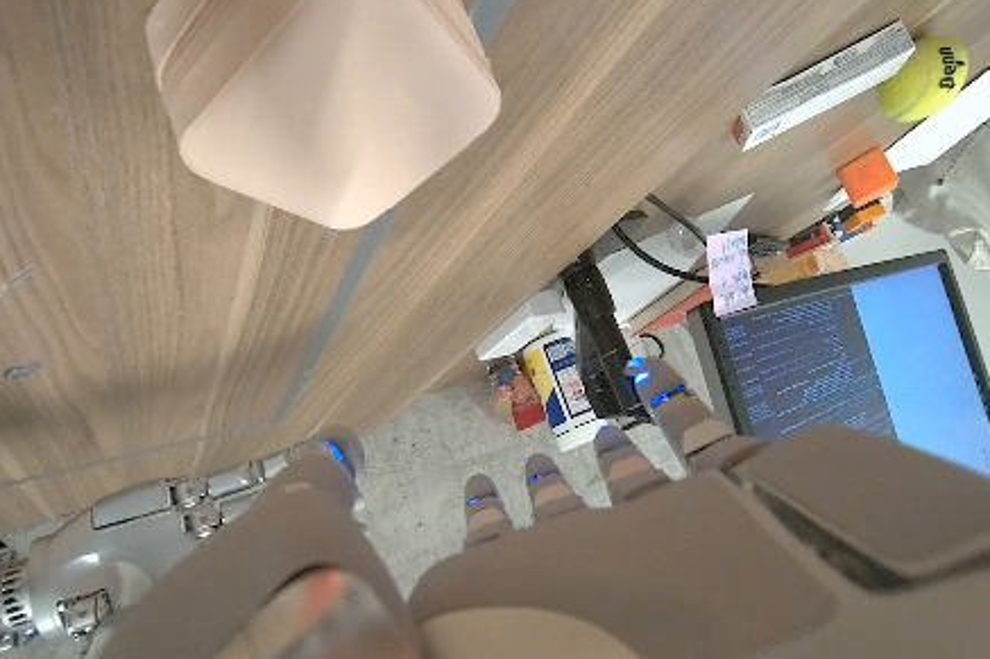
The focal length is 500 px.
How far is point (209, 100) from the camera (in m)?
0.159
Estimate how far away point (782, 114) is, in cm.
45.7
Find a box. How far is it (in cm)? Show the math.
Location: (322, 78)
Edge pixels: (159, 91), (499, 91)
Size in the image = 499 - 159 = 340 px
Actual size ≈ 12.1 cm
Depth = focal length · actual size / size in the image = 500 · 12.1 / 340 = 17.8 cm
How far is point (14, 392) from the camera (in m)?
0.365
